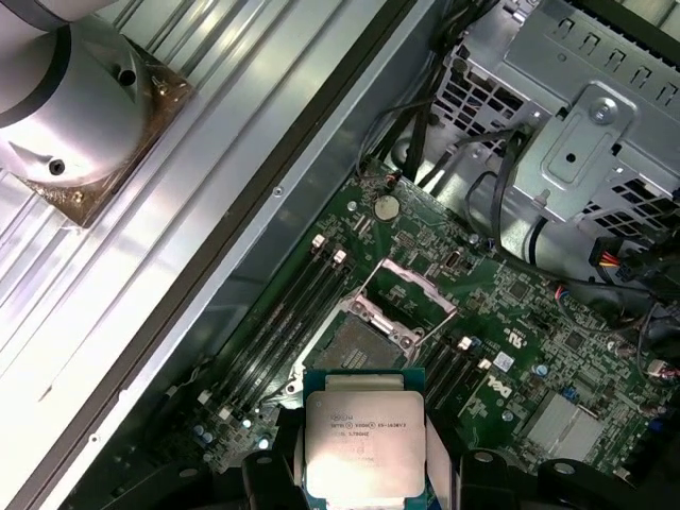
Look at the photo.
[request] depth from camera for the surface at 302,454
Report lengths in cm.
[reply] ~14.1 centimeters.
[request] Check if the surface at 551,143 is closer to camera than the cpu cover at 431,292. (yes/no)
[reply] Yes.
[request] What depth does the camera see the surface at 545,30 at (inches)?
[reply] ~10.4 inches.
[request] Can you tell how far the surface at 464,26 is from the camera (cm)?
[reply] ~27.2 centimeters.
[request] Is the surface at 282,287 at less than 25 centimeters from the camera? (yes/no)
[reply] No.
